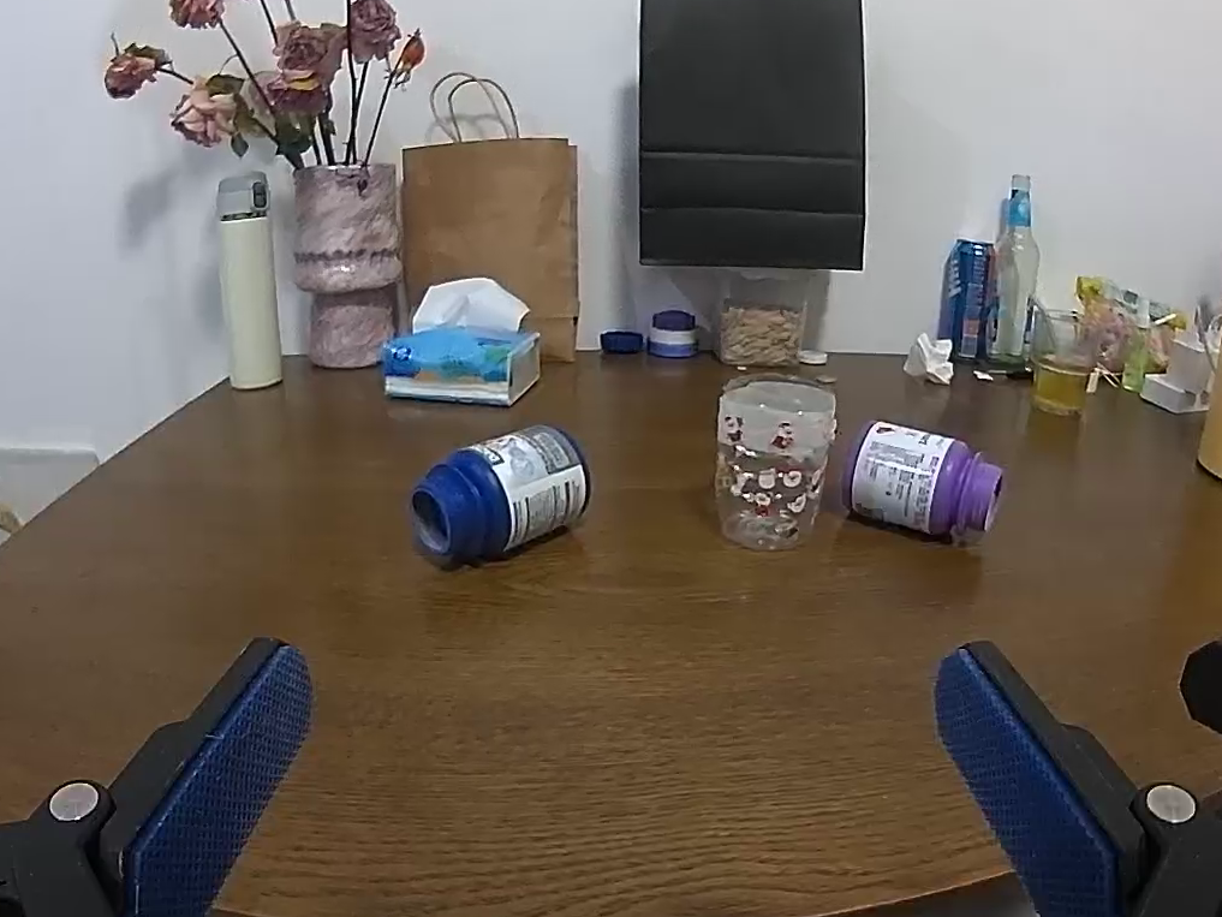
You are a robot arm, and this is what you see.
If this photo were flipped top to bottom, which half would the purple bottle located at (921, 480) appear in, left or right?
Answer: Right
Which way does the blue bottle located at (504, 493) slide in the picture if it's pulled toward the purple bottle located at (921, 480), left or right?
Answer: Right
